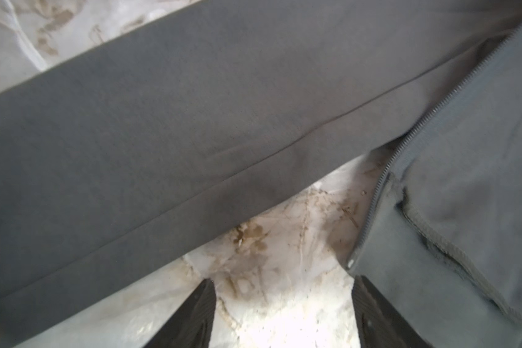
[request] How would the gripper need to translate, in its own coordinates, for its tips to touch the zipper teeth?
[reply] Should be 10.0 cm to the right, 5.6 cm up and 7.8 cm forward.
